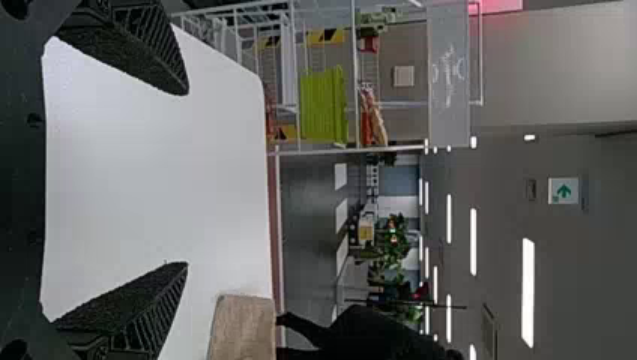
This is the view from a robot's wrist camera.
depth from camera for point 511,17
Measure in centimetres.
approximately 192.1 cm
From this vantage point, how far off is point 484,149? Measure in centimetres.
approximately 548.1 cm
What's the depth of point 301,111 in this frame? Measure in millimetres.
approximately 1551 mm
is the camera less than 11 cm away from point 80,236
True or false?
false
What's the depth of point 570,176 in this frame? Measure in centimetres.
approximately 298.8 cm
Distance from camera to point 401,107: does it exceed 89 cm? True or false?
true
